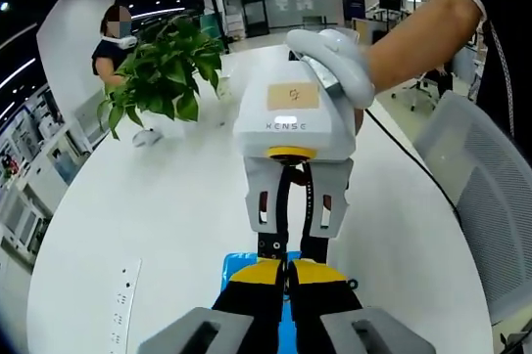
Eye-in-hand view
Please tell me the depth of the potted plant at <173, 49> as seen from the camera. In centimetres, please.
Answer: about 41.0 cm
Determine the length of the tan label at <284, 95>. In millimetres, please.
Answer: about 25 mm
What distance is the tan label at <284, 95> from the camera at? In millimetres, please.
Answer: about 97 mm
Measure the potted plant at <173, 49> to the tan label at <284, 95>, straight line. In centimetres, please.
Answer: about 50.0 cm
